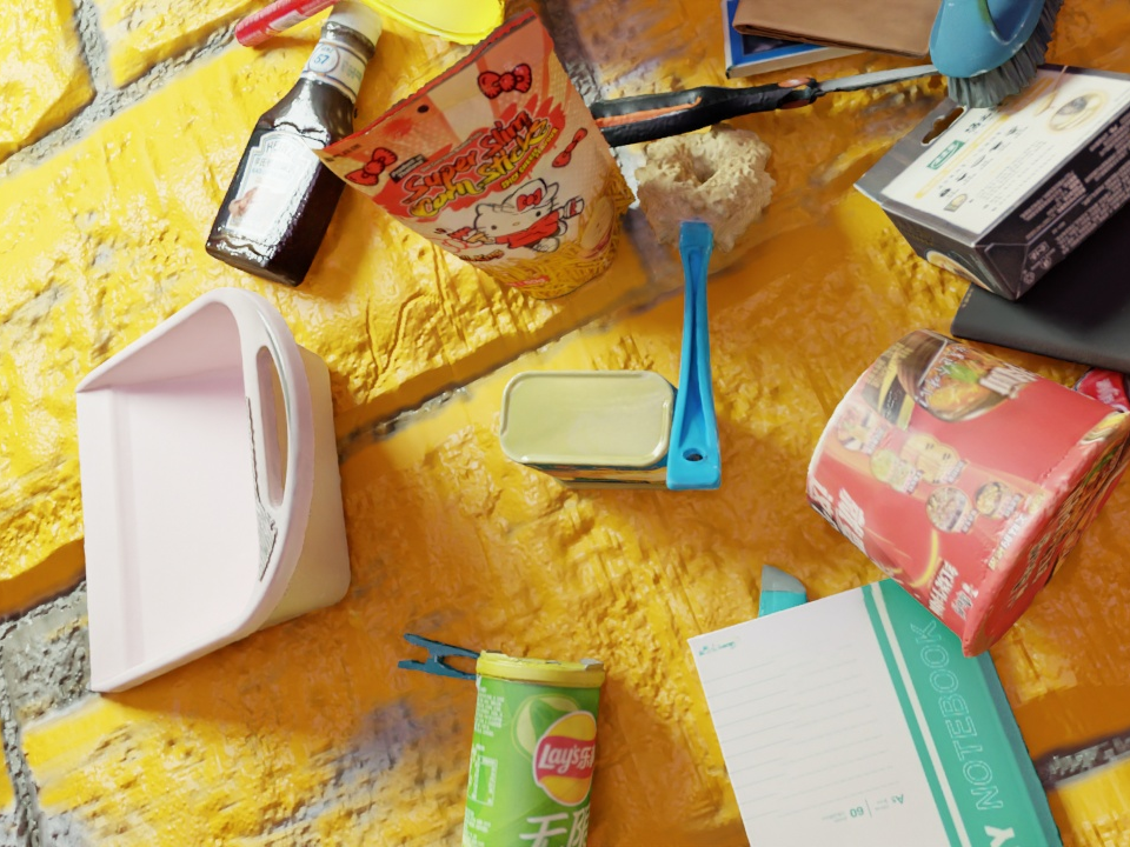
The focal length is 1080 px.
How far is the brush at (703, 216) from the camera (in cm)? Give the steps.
Edges: (693, 132), (719, 486)
Real size across the line of sight ≈ 19.0 cm
Apparent size = √((719 − 693)² + (486 − 132)²) = 355 px
Depth = focal length × real size ÷ apparent size = 1080 × 19.0 ÷ 355 = 57.8 cm
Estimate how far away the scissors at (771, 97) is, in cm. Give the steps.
Edges: (596, 125), (937, 72)
Real size across the line of sight ≈ 20.2 cm
Apparent size = √((937 − 596)² + (125 − 72)²) = 345 px
Depth = focal length × real size ÷ apparent size = 1080 × 20.2 ÷ 345 = 63.2 cm
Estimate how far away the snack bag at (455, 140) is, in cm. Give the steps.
Edges: (429, 82), (574, 291)
Real size across the line of sight ≈ 13.7 cm
Apparent size = √((574 − 429)² + (291 − 82)²) = 254 px
Depth = focal length × real size ÷ apparent size = 1080 × 13.7 ÷ 254 = 58.3 cm
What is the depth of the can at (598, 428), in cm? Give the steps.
Edges: (498, 428), (671, 428)
Real size across the line of sight ≈ 9.6 cm
Apparent size = 671 − 498 = 173 px
Depth = focal length × real size ÷ apparent size = 1080 × 9.6 ÷ 173 = 59.9 cm
